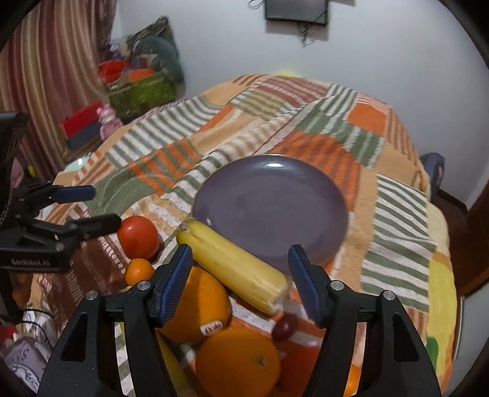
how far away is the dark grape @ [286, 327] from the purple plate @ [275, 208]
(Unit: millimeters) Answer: around 144 mm
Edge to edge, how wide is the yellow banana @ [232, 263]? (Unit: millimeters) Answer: around 31 mm
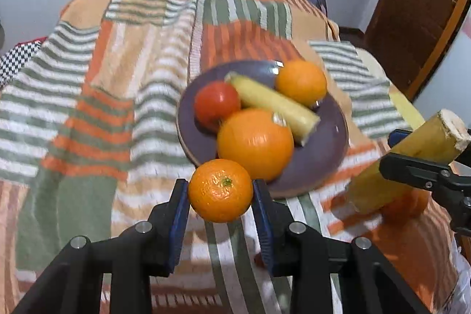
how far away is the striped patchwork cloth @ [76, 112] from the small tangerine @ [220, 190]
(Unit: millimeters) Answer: around 193 mm
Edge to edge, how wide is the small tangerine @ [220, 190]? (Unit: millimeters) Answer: around 33 mm
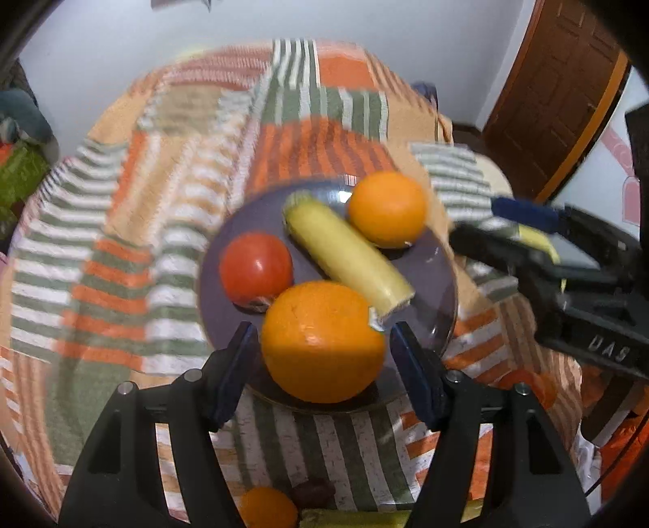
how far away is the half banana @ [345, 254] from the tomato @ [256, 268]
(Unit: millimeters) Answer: around 58 mm
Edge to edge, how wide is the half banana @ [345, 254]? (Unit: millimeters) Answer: around 36 mm
